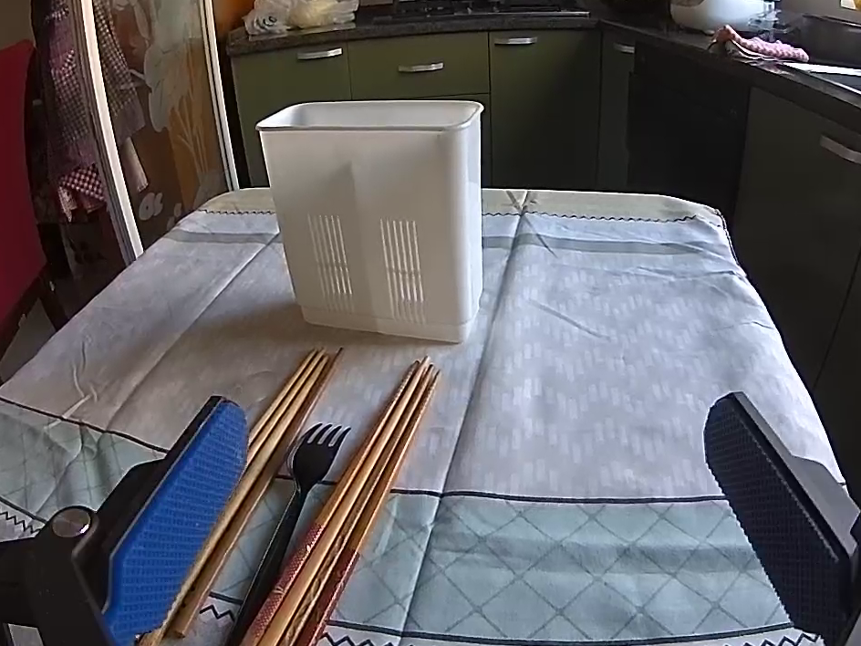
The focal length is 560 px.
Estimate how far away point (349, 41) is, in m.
1.724
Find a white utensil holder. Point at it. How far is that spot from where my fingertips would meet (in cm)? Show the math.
Where the fingertips would meet: pixel (473, 405), depth ≈ 12.9 cm
White utensil holder: pixel (383, 214), depth ≈ 35.3 cm
Ahead = object depth − fingertip depth = 35.3 − 12.9 = 22.4 cm
Right of the fingertips ≈ -5.5 cm
Down from the fingertips ≈ -5.9 cm
Distance = √(ahead² + right² + down²) = √(22.4² + (-5.5)² + (-5.9)²) = 23.8 cm
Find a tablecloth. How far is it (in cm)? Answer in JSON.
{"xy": [611, 379], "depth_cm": 35.6}
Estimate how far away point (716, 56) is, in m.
1.114
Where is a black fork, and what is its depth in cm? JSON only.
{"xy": [292, 525], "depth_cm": 25.7}
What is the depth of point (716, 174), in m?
1.228
